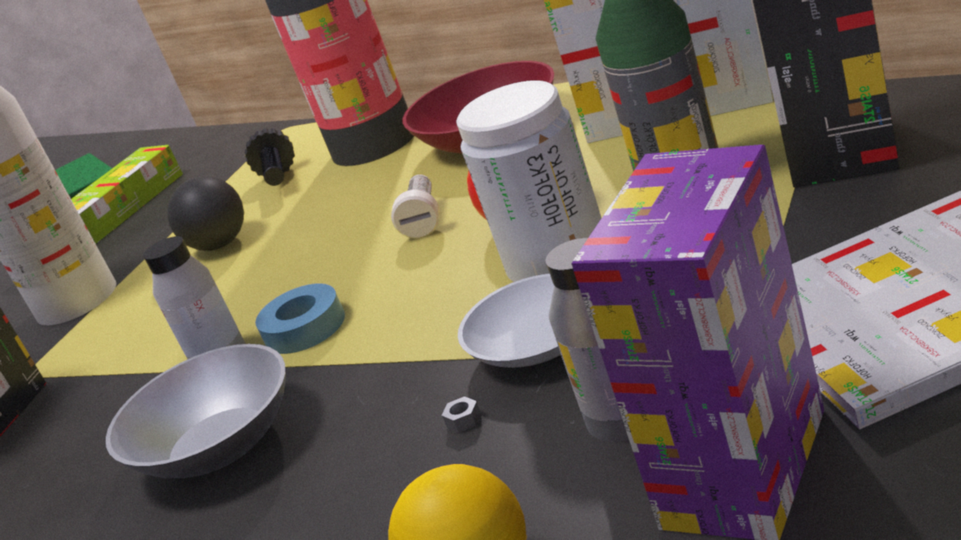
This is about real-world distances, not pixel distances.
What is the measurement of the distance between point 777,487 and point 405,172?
0.594 metres

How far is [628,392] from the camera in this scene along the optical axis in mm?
530

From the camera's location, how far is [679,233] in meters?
0.492

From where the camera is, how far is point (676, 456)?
540mm

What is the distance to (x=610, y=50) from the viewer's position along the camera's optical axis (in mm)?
814

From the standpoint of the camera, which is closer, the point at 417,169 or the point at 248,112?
the point at 417,169

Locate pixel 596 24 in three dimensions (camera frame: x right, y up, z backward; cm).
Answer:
(9.3, 19.6, -93.7)

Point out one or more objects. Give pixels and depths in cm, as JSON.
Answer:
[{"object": "bowl", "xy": [512, 325], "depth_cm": 77.3}, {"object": "jar", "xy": [528, 174], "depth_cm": 75.9}]

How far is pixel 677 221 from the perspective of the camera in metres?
0.502

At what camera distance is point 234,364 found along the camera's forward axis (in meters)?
0.804

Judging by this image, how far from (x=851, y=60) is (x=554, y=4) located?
263mm

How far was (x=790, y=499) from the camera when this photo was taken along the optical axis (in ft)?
1.831

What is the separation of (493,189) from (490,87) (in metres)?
0.366

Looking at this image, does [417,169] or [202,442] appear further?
[417,169]

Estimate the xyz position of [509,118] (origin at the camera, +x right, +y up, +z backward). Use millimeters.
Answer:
(19, 97, -751)

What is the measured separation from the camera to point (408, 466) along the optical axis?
0.685 metres

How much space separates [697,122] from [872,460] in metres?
0.334

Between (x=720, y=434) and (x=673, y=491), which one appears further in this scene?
(x=673, y=491)
